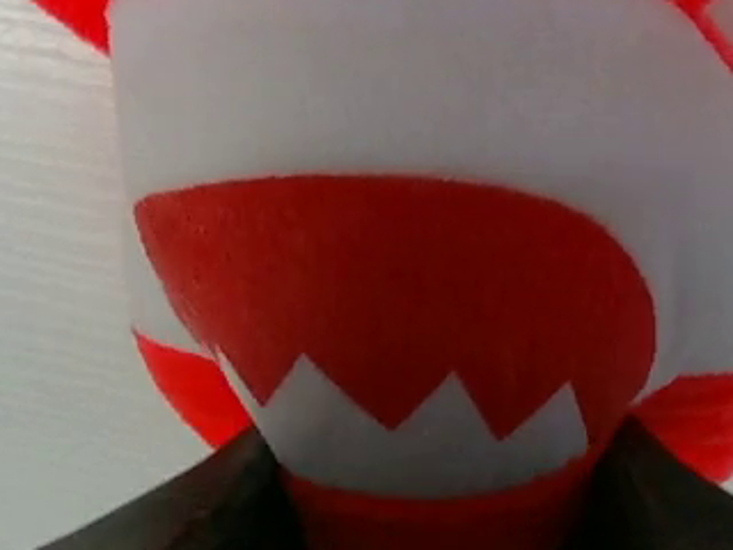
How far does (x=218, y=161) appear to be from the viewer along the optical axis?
9.7 cm

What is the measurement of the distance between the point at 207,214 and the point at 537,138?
3.5cm

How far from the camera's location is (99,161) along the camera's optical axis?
193 millimetres

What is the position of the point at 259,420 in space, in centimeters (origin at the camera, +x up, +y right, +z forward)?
(-1.6, -1.2, 10.3)

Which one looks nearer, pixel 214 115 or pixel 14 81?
pixel 214 115

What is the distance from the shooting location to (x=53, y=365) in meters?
0.224

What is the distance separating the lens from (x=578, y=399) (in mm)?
99

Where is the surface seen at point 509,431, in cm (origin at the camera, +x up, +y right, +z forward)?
(-1.7, 1.6, 9.8)

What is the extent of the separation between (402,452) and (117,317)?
129 mm

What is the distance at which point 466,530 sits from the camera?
0.339 ft

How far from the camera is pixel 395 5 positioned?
0.091 metres

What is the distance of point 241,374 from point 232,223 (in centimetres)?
1.7

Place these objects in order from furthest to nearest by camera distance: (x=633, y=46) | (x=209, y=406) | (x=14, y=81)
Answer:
(x=14, y=81) > (x=209, y=406) > (x=633, y=46)

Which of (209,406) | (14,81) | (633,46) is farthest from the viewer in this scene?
(14,81)

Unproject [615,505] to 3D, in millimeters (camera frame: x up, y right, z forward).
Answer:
(-25, 27, 96)

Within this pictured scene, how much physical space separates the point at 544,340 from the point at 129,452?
16.4 cm

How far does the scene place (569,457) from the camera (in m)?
0.102

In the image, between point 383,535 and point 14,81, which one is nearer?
point 383,535

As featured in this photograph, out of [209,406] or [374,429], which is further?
[209,406]

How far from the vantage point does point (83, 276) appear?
209 mm

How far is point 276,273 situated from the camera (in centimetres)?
9.7

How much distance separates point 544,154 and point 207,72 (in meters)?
0.036

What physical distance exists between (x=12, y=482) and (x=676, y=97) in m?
0.210
